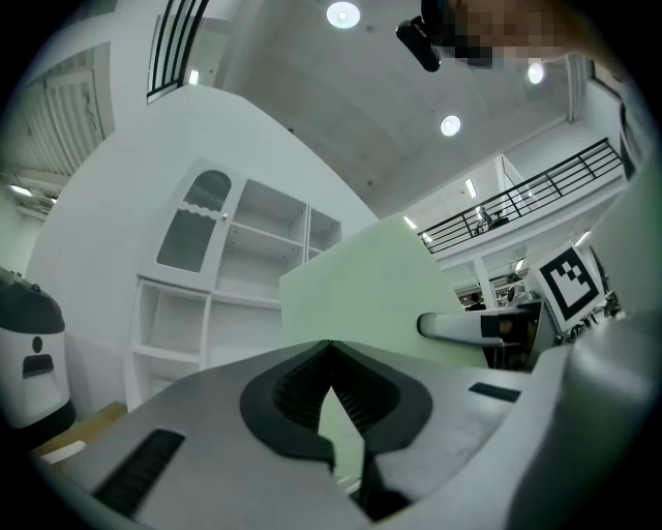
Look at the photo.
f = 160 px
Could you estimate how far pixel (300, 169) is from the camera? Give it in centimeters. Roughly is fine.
About 151 cm.

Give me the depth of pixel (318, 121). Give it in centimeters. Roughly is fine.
Maybe 358 cm.

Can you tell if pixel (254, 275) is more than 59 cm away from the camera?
yes

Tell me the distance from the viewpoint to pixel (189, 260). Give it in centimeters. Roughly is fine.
The depth is 47 cm.

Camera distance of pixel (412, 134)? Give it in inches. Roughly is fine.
It's roughly 150 in from the lens.

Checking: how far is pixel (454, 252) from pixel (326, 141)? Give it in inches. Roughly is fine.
Looks like 199 in.

